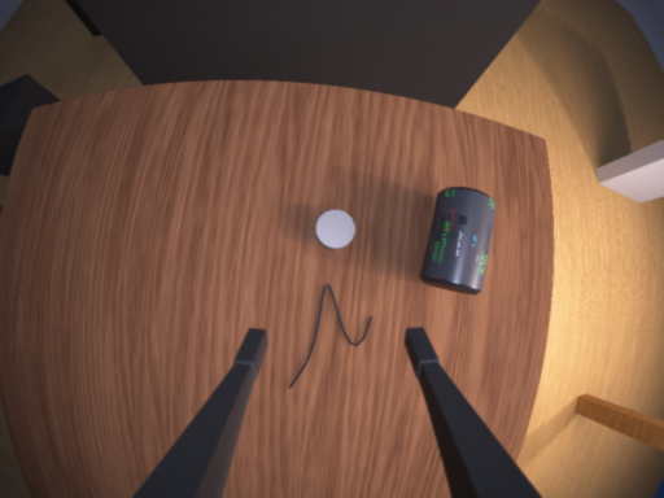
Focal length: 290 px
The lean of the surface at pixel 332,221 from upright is 90°.
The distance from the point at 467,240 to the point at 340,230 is 13.9cm.
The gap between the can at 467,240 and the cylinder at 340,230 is 8.4cm.
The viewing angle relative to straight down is 7°.
